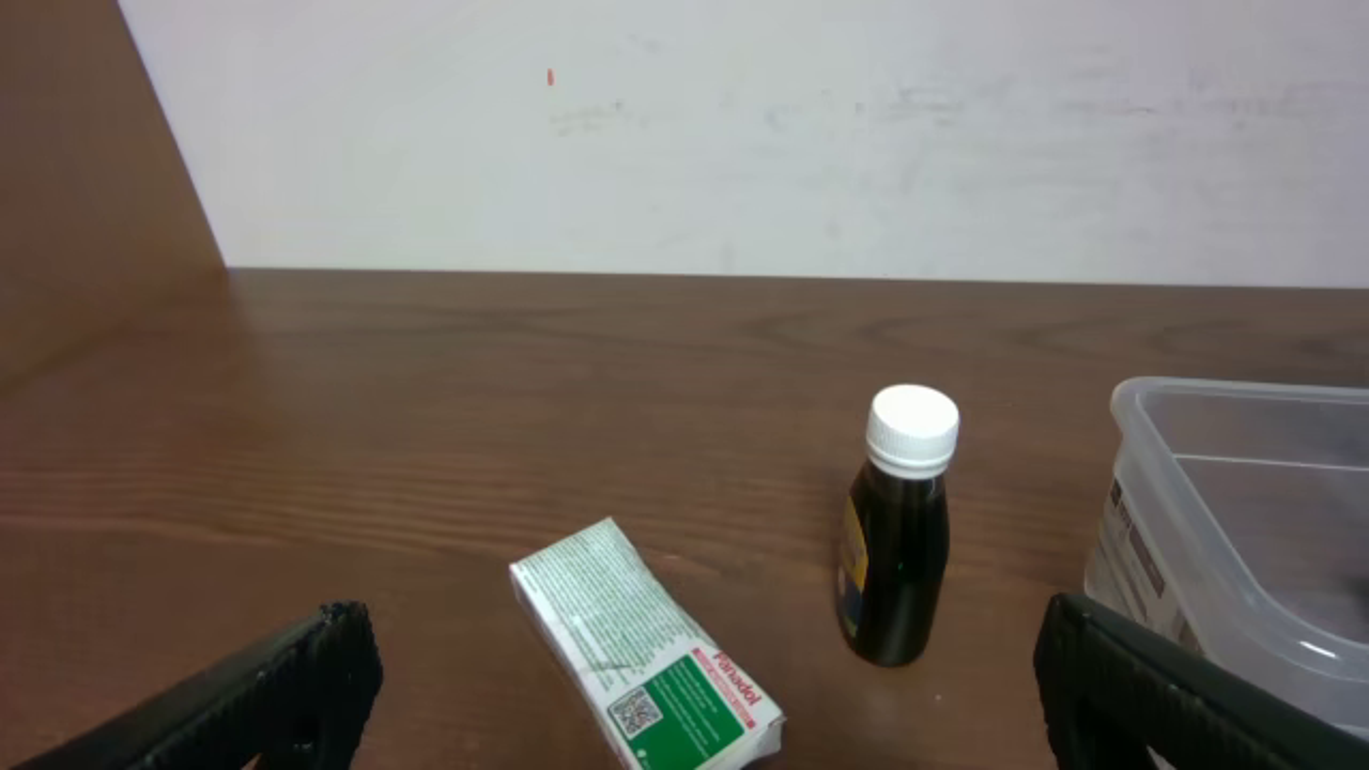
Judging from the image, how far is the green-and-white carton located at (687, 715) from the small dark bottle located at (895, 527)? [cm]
Just about 9.5 centimetres.
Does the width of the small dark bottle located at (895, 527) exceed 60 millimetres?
no
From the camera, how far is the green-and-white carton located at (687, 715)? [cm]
Approximately 22.8 centimetres.
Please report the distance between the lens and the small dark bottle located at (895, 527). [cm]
Estimated at 24.2 centimetres.
